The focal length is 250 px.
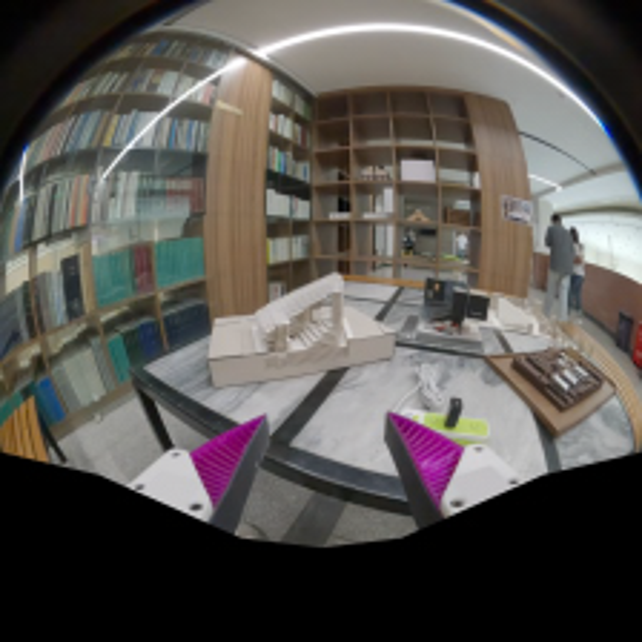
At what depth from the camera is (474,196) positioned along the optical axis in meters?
2.596

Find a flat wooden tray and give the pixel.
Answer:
(545, 382)

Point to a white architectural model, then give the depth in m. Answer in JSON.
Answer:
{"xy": [282, 339], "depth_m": 0.632}

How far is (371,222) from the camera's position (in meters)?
3.078

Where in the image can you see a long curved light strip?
[402, 27]

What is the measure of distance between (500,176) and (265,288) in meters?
3.166

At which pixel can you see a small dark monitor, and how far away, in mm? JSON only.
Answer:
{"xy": [454, 299], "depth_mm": 886}

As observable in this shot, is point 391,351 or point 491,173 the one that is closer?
point 391,351

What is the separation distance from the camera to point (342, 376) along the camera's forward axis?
2.223 ft

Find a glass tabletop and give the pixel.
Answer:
(339, 402)

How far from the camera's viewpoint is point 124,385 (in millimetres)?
1127

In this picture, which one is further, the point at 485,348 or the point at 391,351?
the point at 485,348

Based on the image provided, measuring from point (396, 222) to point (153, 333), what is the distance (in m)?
2.790

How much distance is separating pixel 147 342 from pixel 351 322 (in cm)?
131.5

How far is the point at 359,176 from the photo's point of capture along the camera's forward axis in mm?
3100

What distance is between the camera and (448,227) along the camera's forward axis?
272.2cm

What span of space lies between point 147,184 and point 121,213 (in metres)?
0.266

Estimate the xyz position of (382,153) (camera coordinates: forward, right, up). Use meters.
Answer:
(2.809, 0.839, 2.297)

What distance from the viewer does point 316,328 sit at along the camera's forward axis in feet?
2.339

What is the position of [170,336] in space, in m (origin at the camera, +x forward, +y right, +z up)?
(1.544, -1.069, -0.115)

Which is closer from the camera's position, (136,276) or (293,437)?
(293,437)

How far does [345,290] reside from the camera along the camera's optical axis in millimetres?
1738

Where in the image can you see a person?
(563, 265)
